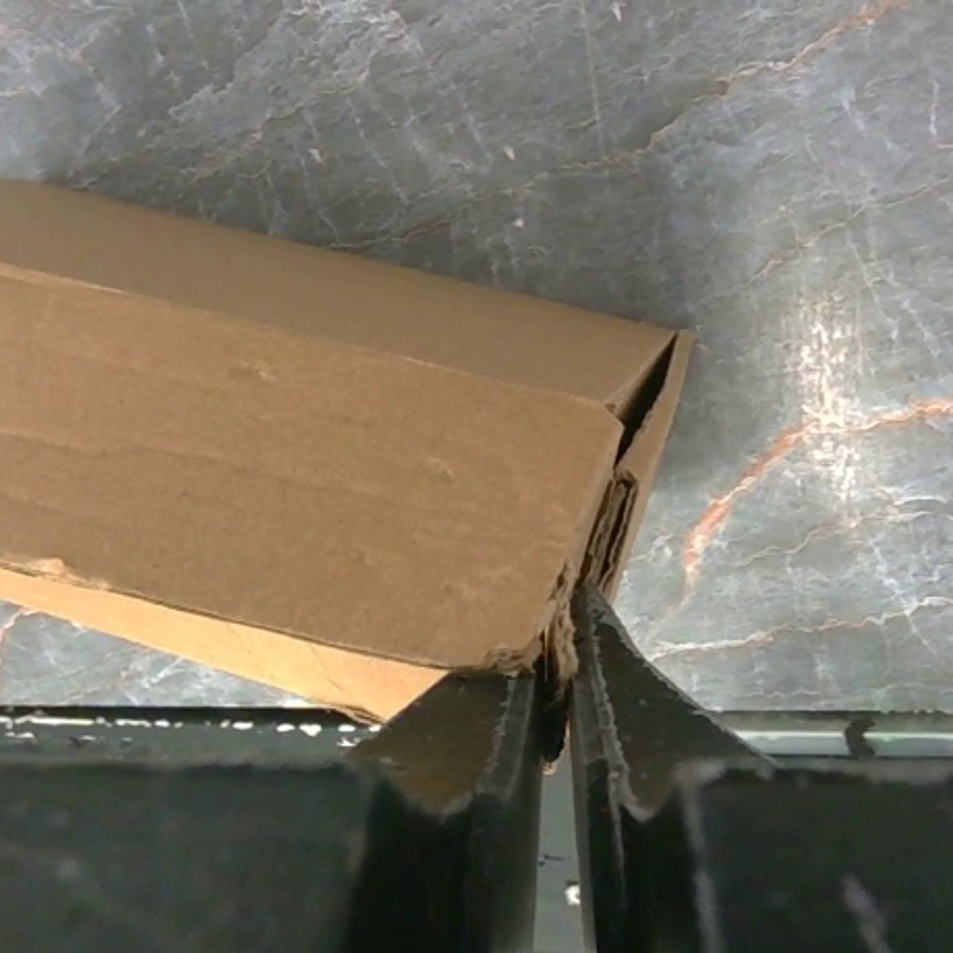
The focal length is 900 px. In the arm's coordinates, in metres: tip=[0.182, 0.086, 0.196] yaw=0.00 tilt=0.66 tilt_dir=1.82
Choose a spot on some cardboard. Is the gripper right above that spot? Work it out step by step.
Cardboard: pixel (280, 454)
Where the gripper would land: (658, 421)
Offset right in the image ≈ -0.042 m
Offset up in the image ≈ 0.025 m (measured parallel to the ground, though from here the point appears below the landing spot)
Image right, in the arm's axes = (cos(yaw), sin(yaw)) = (cos(0.00), sin(0.00)) = (1.000, 0.000)
Image up, in the arm's axes = (-sin(yaw), cos(yaw)) = (0.000, 1.000)
Move = offset right · image right + offset up · image up = -0.042 · (1.000, 0.000) + 0.025 · (0.000, 1.000) = (-0.042, 0.025) m
Goal = tip + move = (0.182, 0.086) + (-0.042, 0.025) = (0.140, 0.111) m
Length of the move = √((-0.042)² + 0.025²) = 0.049 m
Lined up (within 0.02 m)? 0.049 ≥ 0.02, so no
